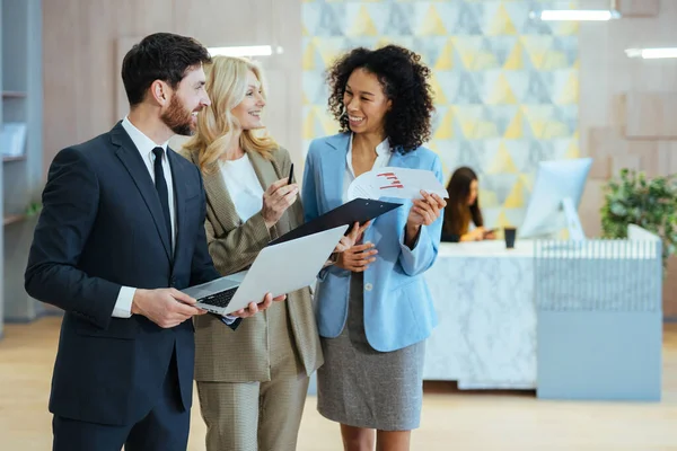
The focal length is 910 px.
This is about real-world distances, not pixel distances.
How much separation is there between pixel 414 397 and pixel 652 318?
8.22 ft

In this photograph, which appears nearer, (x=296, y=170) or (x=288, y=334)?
(x=288, y=334)

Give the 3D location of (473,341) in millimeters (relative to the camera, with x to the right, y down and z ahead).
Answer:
(747, 641, 5047)

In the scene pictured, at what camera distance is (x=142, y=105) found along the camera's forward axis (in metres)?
2.12

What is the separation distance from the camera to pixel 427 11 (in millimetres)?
7312

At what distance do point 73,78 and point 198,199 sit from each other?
5.67 meters

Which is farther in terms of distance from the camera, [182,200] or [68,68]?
[68,68]

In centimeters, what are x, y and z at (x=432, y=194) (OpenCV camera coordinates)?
(27, -9, 265)

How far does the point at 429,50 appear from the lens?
24.0 ft

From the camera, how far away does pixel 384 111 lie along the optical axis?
285cm

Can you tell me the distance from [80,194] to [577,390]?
12.2ft

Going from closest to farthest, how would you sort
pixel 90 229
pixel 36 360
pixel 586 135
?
pixel 90 229, pixel 36 360, pixel 586 135

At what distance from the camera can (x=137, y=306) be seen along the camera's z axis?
1991 mm

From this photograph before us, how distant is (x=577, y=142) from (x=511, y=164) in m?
0.55

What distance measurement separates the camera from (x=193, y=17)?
24.4 ft

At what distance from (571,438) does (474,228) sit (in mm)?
2306

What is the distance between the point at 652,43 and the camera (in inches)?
285

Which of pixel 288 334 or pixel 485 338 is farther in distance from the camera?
pixel 485 338

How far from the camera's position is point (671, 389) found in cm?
534

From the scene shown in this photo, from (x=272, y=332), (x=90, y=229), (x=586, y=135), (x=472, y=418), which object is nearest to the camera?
(x=90, y=229)

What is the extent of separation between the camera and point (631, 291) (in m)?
4.93

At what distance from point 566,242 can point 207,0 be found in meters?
3.90

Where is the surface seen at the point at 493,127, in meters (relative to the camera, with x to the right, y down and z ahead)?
(1.25, -0.79, 7.34)
